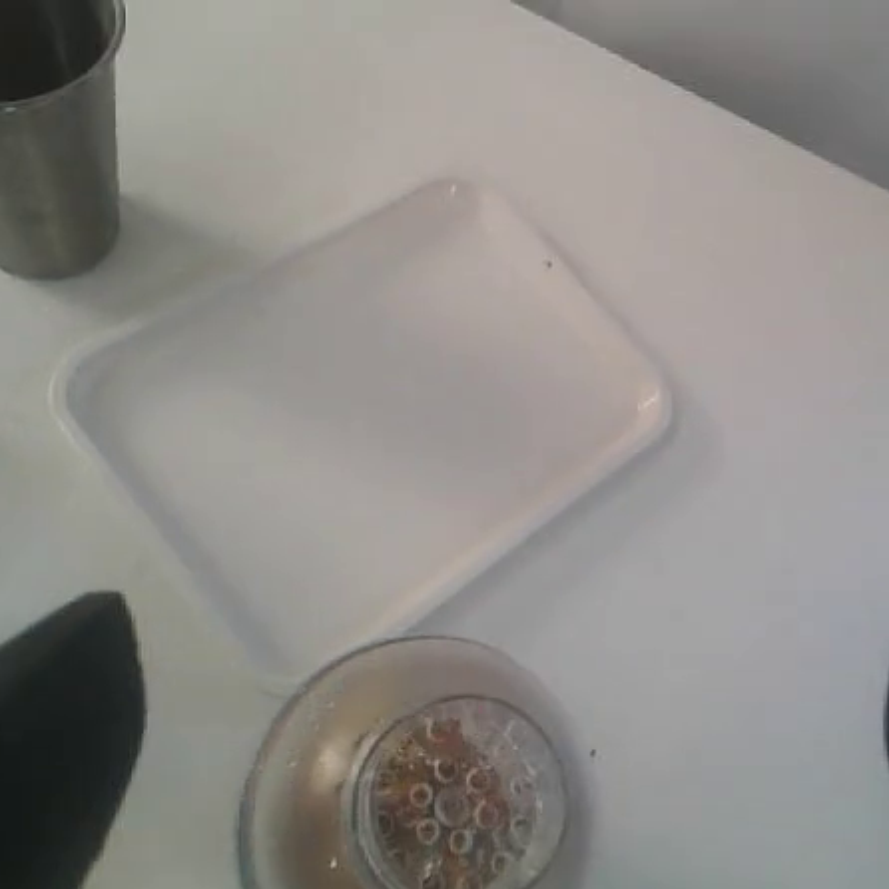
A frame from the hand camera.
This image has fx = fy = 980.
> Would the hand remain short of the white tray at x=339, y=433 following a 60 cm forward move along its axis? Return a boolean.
False
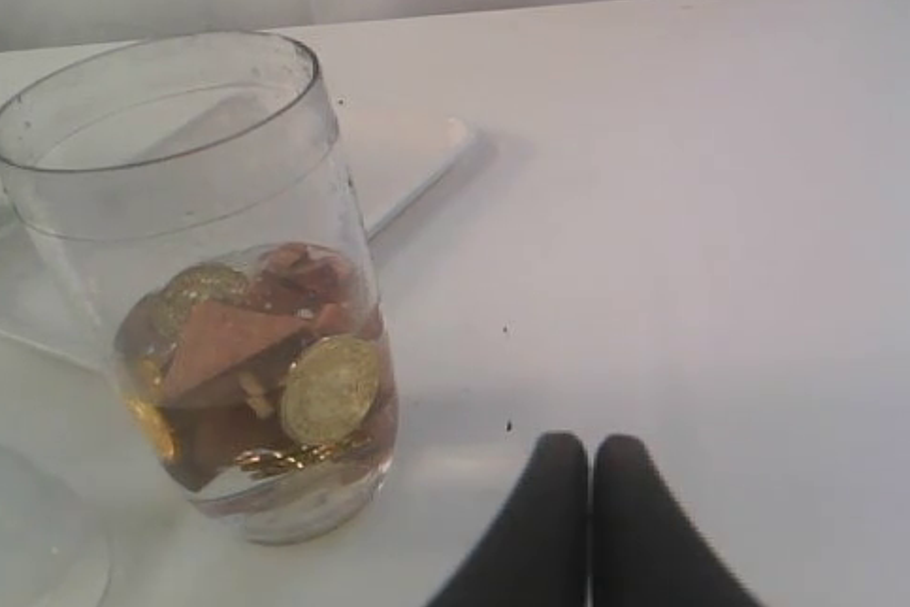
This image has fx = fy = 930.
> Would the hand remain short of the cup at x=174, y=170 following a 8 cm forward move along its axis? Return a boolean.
True
